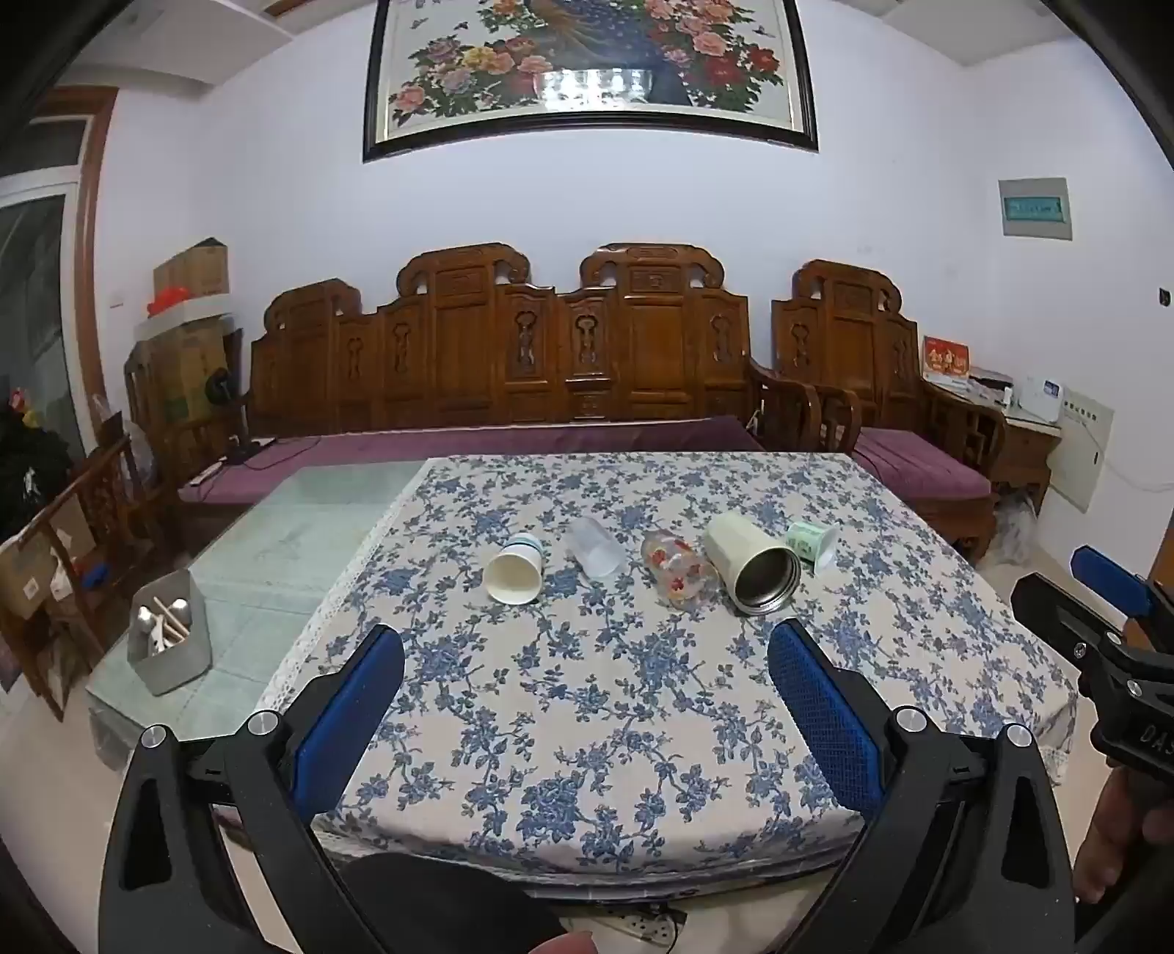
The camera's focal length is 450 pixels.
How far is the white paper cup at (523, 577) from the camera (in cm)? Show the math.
Physical size: about 6.9 cm
Endpoints: (498, 553), (540, 593)
Apparent size = sqrt((540 - 498)^2 + (593 - 553)^2) = 58 px
Depth = focal length * physical size / apparent size = 450 * 6.9 / 58 = 53.5 cm
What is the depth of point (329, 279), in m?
1.511
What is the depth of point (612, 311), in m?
1.520
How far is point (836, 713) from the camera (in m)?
0.076
